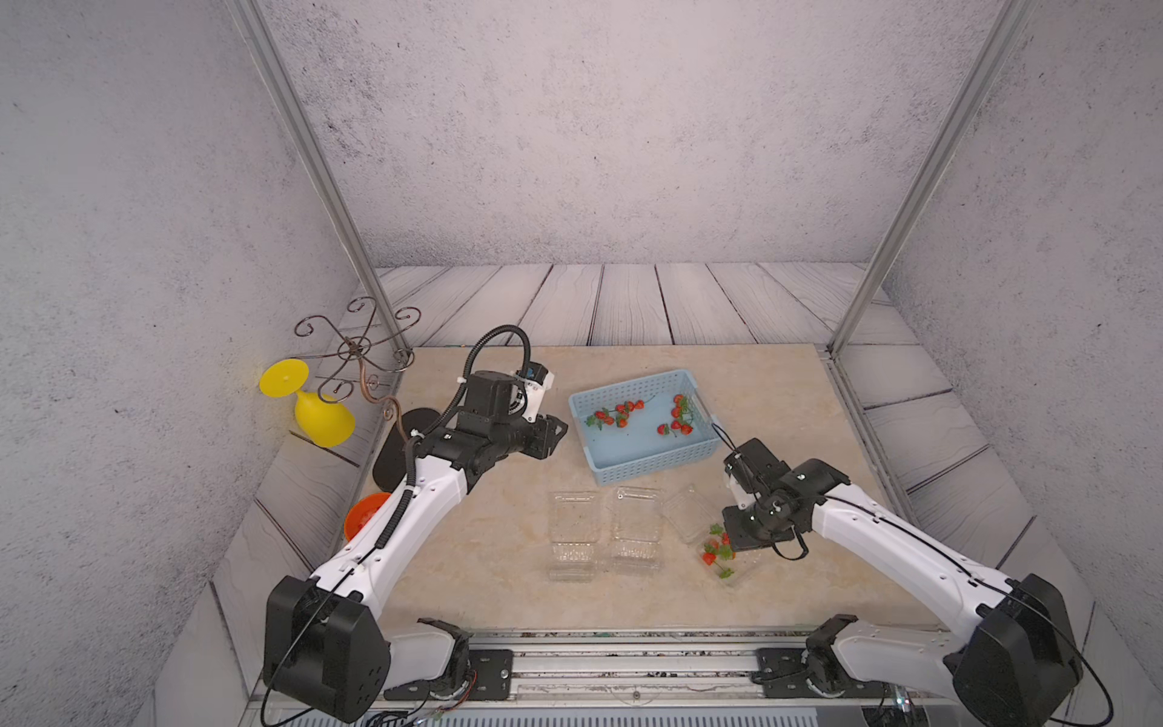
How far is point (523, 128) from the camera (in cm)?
85.8
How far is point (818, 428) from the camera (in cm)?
107.0
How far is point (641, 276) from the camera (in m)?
1.103
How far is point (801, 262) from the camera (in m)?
1.081
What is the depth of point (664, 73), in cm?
79.1
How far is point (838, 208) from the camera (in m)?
0.975
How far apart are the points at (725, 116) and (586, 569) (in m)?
0.882
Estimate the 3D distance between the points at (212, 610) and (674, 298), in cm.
104.4
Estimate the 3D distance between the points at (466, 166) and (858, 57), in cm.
72.5
